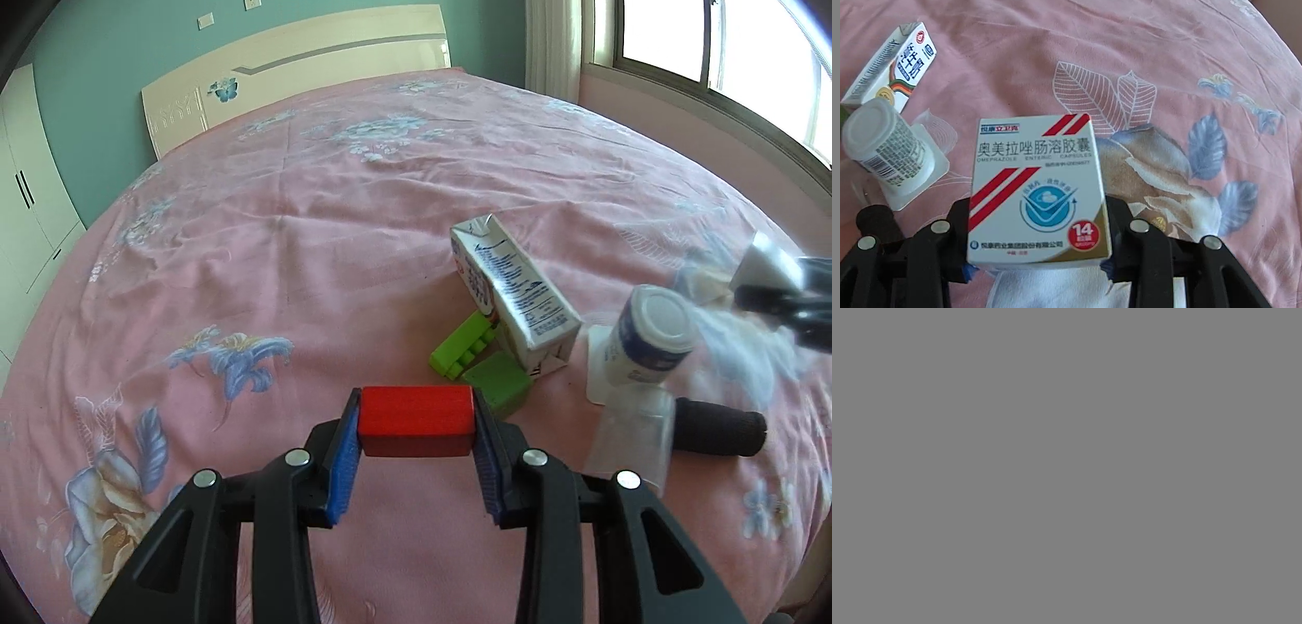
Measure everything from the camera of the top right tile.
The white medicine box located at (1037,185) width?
Around 43 mm.
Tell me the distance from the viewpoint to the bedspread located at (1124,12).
Around 349 mm.
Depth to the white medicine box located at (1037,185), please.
Around 79 mm.
